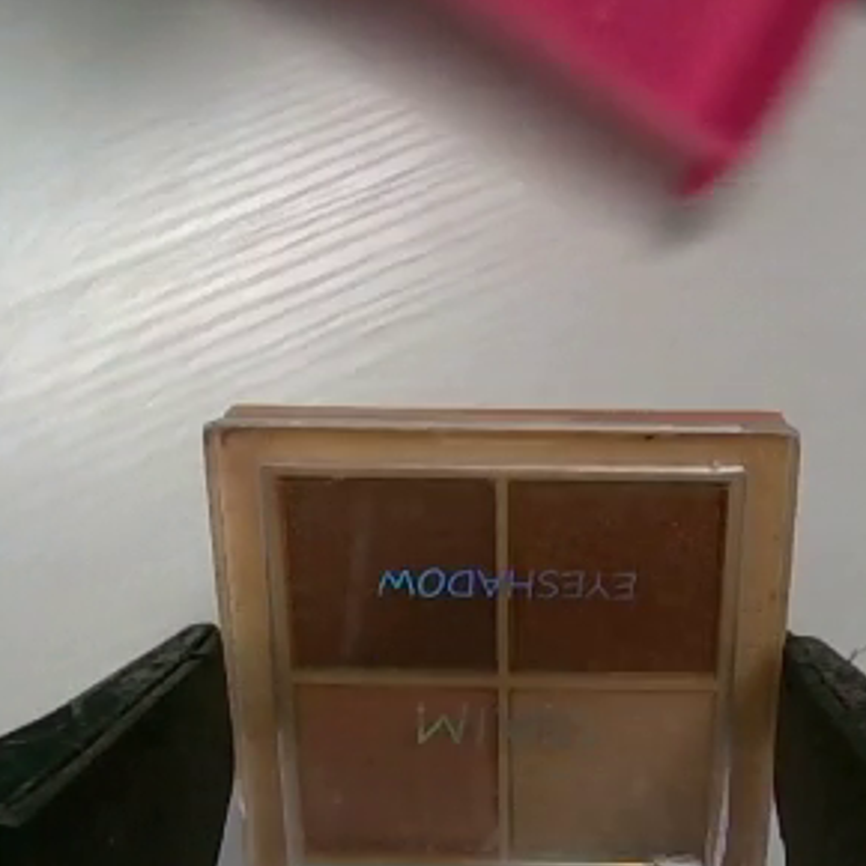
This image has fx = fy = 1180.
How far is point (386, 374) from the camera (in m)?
0.247
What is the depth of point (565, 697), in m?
0.134
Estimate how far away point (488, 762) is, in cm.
13.6
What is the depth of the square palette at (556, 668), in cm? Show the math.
True size: about 6.3 cm
Opposite edges: (232, 666), (779, 670)
Size in the image = sqrt((779 - 232)^2 + (670 - 666)^2) = 547 px
Distance from the camera = focal length * true size / size in the image = 1180 * 6.3 / 547 = 13.6 cm
